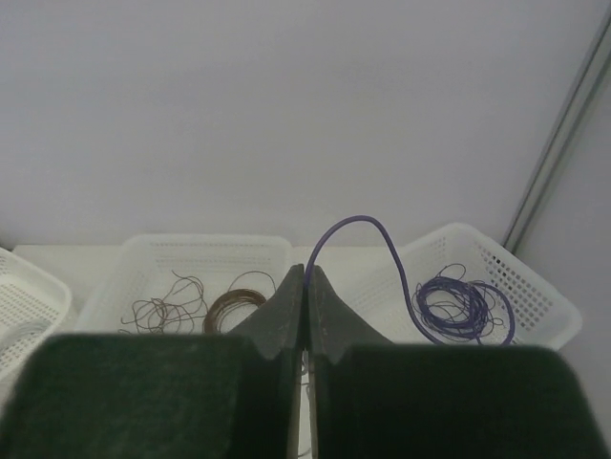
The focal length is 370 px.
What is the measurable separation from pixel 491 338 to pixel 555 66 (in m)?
0.44

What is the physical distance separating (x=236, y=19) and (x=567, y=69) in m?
0.47

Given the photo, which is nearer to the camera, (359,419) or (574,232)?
(359,419)

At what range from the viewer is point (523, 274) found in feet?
2.08

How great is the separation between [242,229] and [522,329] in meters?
0.57

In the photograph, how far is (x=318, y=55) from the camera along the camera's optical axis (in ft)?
1.77

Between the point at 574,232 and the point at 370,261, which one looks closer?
the point at 574,232

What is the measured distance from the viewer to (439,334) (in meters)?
0.67

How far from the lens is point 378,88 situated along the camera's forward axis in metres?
0.57

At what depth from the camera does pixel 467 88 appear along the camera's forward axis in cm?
55.7

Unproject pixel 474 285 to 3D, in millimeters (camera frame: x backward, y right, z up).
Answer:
(-725, 329, -99)

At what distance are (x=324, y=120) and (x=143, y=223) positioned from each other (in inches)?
18.66

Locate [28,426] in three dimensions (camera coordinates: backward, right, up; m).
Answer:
(-0.030, -0.022, -0.015)

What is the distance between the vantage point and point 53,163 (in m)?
0.72

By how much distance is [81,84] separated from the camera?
1.955ft

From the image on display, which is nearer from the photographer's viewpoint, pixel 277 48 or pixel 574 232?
pixel 277 48

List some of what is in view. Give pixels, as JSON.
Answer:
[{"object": "purple strand", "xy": [385, 234]}]

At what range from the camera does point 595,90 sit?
1.715 feet
